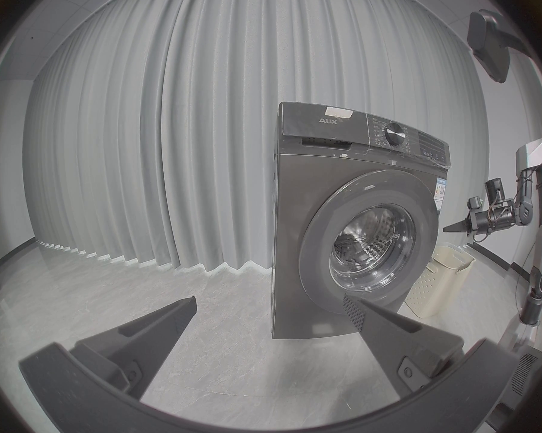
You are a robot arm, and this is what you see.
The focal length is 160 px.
Query: Work out how far the surface at (144, 297) is from the camera's viewpoint. (in centimeters) Format: JSON
Result: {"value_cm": 70.0}
Query: Compare the depth of the surface at (277, 291) and the surface at (185, 127); which is closer to the camera? Format: JSON
Result: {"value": "surface at (277, 291)"}
Query: From this vantage point, how far off is the surface at (354, 123) (centimeters)? Format: JSON
Result: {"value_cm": 31.6}
Query: between the surface at (149, 288) and the surface at (276, 247) which is further from camera
Format: JSON
Result: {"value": "surface at (149, 288)"}
Query: i need the depth for the surface at (161, 162)
(in centimeters) Format: JSON
Result: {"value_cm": 76.6}
Query: Determine the distance from the surface at (277, 291) to the surface at (276, 247). (in centimeters) Format: JSON
Result: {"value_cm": 16.4}
Query: I want to know how far the surface at (149, 288) is from the surface at (354, 123). (in centimeters) Format: JSON
Result: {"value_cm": 128.0}
